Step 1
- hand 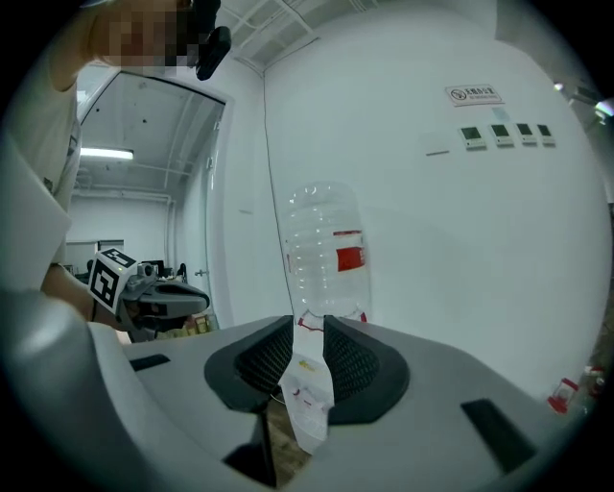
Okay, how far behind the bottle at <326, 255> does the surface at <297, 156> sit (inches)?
13.7

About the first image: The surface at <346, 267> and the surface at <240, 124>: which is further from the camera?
surface at <240, 124>

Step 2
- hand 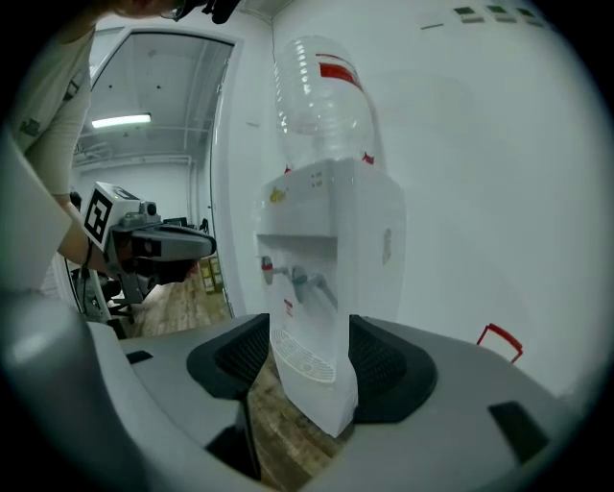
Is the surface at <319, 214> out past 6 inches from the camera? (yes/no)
Yes

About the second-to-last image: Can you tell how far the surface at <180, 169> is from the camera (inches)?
94.9

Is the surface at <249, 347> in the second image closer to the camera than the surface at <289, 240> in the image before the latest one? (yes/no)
Yes

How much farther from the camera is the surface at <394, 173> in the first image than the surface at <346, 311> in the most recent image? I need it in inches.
10.0

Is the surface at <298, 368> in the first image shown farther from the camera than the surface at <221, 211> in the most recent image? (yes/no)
No

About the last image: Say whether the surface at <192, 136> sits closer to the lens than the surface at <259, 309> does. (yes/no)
No

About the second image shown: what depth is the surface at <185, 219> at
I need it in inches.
122.1

